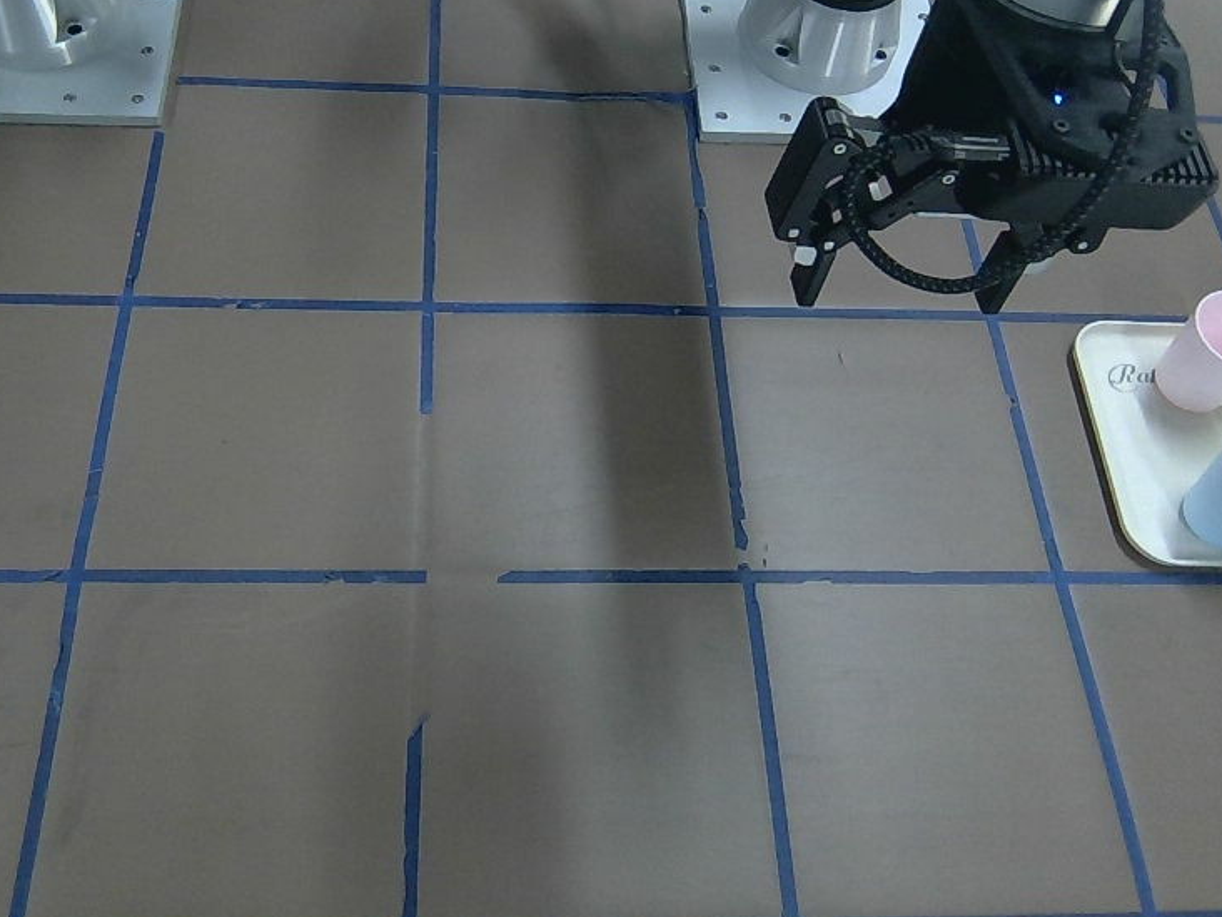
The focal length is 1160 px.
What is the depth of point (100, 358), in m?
0.93
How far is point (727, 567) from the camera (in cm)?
86.6
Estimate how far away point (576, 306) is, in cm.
98.2
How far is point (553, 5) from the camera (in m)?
1.14
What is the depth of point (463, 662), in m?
0.82
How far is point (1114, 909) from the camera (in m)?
0.76
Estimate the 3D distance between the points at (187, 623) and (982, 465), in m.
0.62
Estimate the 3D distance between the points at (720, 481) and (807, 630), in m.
0.13
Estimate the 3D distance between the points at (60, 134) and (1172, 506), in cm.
97.8
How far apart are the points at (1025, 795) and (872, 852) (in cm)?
11.8
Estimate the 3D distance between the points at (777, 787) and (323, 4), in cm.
82.8
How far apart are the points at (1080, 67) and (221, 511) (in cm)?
65.5
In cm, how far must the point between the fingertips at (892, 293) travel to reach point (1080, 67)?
17.2
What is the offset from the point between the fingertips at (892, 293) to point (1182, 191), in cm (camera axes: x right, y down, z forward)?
4.4, -1.9, -16.9
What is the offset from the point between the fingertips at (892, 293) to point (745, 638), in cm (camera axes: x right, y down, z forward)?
-1.8, 22.3, 27.4
